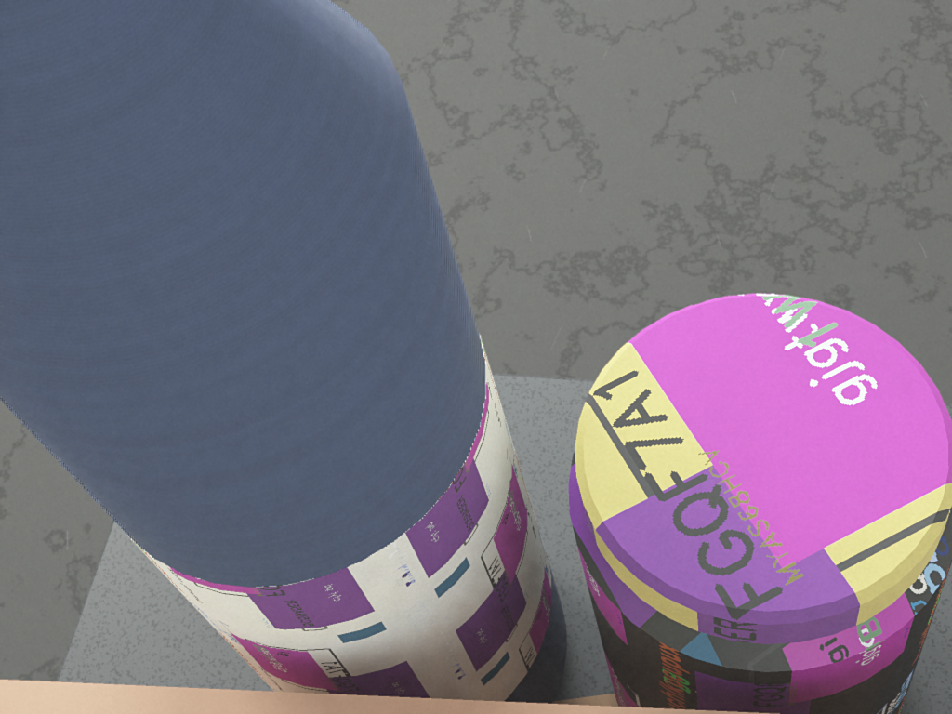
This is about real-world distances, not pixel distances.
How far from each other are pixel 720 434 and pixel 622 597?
0.135 feet

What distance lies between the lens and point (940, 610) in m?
0.390

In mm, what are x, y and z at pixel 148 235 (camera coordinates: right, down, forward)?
(-46, -17, 181)

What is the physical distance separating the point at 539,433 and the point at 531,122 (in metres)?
0.988

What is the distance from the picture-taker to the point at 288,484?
0.225m

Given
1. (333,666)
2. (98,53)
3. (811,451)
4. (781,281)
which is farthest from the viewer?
(781,281)

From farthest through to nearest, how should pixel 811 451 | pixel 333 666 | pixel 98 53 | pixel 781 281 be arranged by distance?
pixel 781 281, pixel 333 666, pixel 811 451, pixel 98 53

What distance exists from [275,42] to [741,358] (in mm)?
138

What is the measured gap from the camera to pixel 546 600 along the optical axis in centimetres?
35.8

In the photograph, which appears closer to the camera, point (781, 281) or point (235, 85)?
point (235, 85)

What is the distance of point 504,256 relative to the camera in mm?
1302

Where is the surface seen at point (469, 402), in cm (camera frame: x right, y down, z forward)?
(-0.1, 0.9, 25.9)

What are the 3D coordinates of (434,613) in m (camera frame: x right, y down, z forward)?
(-0.009, 0.058, 0.290)

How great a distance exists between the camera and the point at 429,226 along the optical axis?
0.222 meters

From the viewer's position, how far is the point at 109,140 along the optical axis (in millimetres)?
175

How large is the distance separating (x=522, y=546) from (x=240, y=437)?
0.413 feet

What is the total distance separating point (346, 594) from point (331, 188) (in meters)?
0.103

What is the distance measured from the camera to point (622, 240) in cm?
128.8

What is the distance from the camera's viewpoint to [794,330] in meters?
0.285

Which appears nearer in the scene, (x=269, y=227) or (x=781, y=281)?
(x=269, y=227)

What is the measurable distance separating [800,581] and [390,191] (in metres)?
0.117

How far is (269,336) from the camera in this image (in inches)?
7.61

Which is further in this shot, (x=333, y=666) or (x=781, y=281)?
(x=781, y=281)
